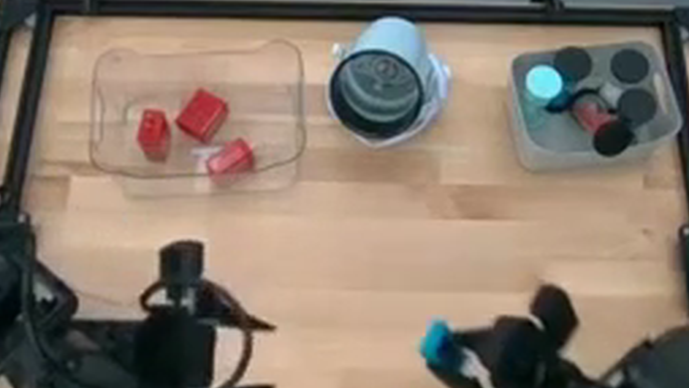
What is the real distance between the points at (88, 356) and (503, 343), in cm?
33.5
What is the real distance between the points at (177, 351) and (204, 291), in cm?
9.0
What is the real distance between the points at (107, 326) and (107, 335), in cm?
0.8
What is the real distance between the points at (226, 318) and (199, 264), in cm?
5.4
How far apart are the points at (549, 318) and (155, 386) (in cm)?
35.8
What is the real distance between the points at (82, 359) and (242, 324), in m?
0.179
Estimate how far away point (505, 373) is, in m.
0.700
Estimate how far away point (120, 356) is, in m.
0.639
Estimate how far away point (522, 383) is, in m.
0.710
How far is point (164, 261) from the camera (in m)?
0.702
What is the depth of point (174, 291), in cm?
69.4
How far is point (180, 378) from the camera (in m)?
0.605
